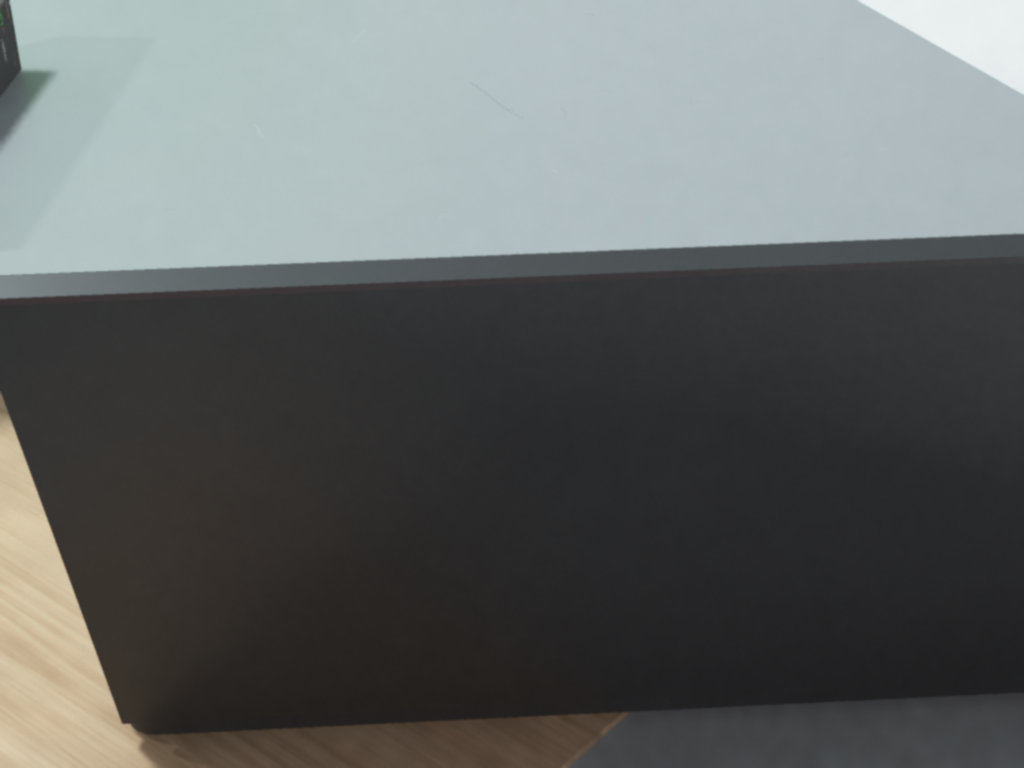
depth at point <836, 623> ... 20.0 inches
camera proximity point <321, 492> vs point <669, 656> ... point <321, 492>
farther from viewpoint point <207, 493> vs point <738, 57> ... point <738, 57>
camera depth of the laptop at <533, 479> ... 17.5 inches
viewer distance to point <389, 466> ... 17.2 inches
